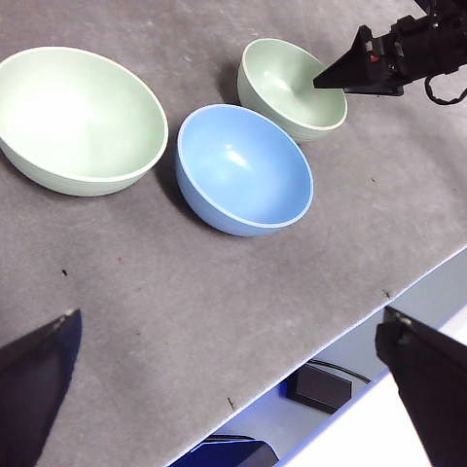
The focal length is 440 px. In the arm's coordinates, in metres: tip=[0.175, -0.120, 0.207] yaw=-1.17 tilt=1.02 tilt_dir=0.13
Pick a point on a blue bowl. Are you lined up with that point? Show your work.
Blue bowl: pixel (245, 179)
Where the gripper would land, going straight down: (108, 442)
Error right in the picture ≈ 0.100 m
Error up in the picture ≈ 0.254 m
Picture right, in the arm's axes = (cos(yaw), sin(yaw)) = (cos(-1.17), sin(-1.17)) = (0.390, -0.921)
Picture up, in the arm's axes = (-sin(yaw), cos(yaw)) = (0.921, 0.390)
Move = error right × picture right + error up × picture up = 0.100 × (0.390, -0.921) + 0.254 × (0.921, 0.390) = (0.273, 0.007) m
New position = tip + move = (0.175, -0.120) + (0.273, 0.007) = (0.448, -0.113) m
Distance to move = √(0.273² + 0.007²) = 0.273 m
Lined up (within 0.02 m)? 0.273 ≥ 0.02, so no
